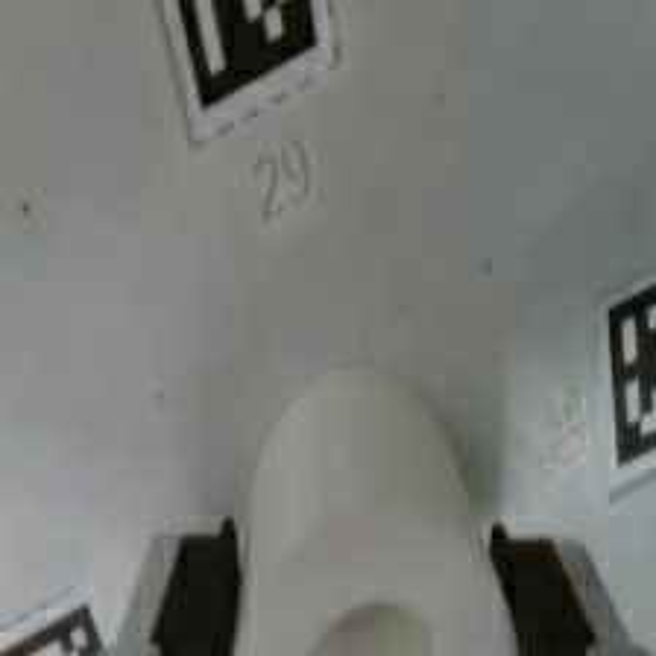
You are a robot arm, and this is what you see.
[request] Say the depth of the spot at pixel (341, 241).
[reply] Approximately 0.082 metres.
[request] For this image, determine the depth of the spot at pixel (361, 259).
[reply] I'd estimate 0.083 metres.
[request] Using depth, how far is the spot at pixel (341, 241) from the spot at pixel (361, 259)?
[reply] Close to 0.004 metres.
